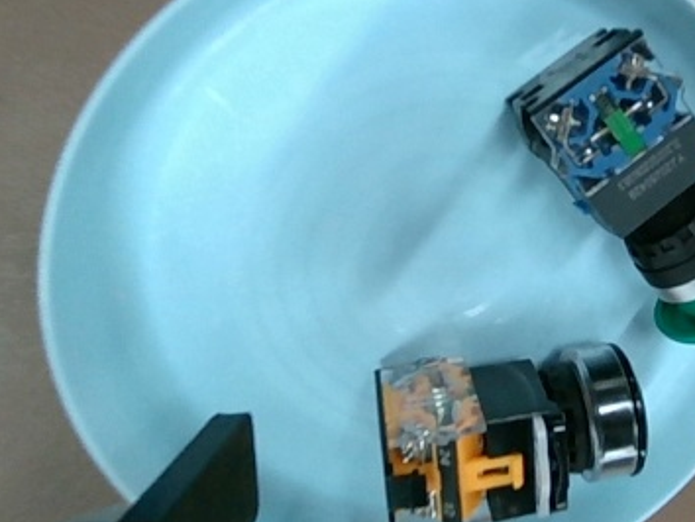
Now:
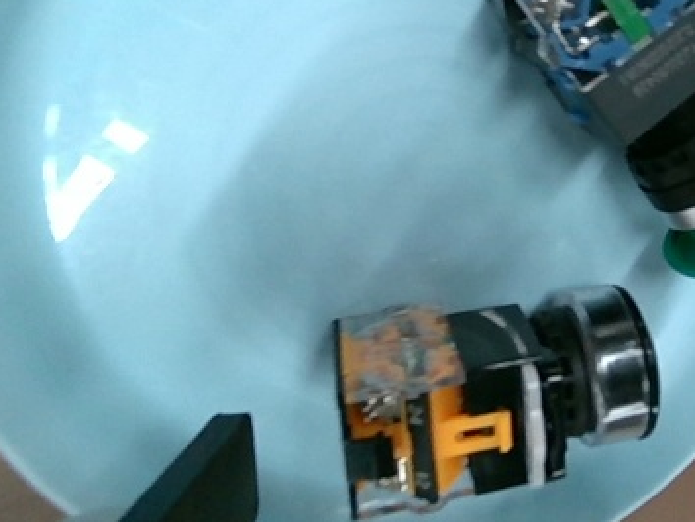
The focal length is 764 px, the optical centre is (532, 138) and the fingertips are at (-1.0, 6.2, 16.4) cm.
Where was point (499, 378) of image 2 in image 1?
[514, 428]
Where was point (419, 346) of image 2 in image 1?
[447, 397]
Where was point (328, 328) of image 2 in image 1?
[371, 376]
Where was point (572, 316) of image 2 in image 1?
[575, 372]
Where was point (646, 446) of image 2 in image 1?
[636, 481]
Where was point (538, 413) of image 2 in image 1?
[545, 457]
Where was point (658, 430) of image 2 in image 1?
[646, 469]
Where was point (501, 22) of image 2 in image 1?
[519, 128]
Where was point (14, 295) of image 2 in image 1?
[120, 344]
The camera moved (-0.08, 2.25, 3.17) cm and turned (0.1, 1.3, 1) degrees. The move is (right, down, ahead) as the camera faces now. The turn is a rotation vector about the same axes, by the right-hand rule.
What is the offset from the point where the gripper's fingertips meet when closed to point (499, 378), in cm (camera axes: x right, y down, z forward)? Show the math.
In image 1: (514, 428)
Lens distortion: small
With the camera's turn undone = (514, 428) rotated by (-0.1, -1.3, -1) degrees = (502, 430)
Shift in y = 430 − 378 = 52 px
Pixels from centre = 430 − 138 = 292 px
Depth = (focal length × move down − pixels from centre × move ahead) ÷ shift = (764 × 2.25 − 292 × 3.17) ÷ 52 = (1719 − 925.64) ÷ 52 = 793.36 ÷ 52 = 15.3 cm
Right of the camera = (x − centre x) × depth ÷ focal length = (499 − 532) × 15.3 ÷ 764 = -0.7 cm
Down from the camera = (y − centre y) × depth ÷ focal length = (378 − 138) × 15.3 ÷ 764 = 4.8 cm
From the fingertips = (right, down, depth) − fingertips = (-0.7, 4.8, 15.3) − (-1.0, 6.2, 16.4) = (0.3, -1.4, -1.1) cm
Would closing now pinch that exact spot? maybe
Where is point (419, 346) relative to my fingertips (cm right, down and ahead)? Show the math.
In image 1: (447, 397)
Lens distortion: small
With the camera's turn undone = (447, 397) rotated by (-0.1, -1.3, -1) degrees = (434, 401)
Shift in y = 401 − 346 = 55 px
Pixels from centre = 401 − 138 = 263 px
Depth = (focal length × move down − pixels from centre × move ahead) ÷ shift = (764 × 2.25 − 263 × 3.17) ÷ 55 = (1719 − 833.71) ÷ 55 = 885.29 ÷ 55 = 16.1 cm
Right of the camera = (x − centre x) × depth ÷ focal length = (419 − 532) × 16.1 ÷ 764 = -2.4 cm
Down from the camera = (y − centre y) × depth ÷ focal length = (346 − 138) × 16.1 ÷ 764 = 4.4 cm
From the fingertips = (right, down, depth) − fingertips = (-2.4, 4.4, 16.1) − (-1.0, 6.2, 16.4) = (-1.4, -1.8, -0.3) cm
Would closing now pinch that exact spot? no
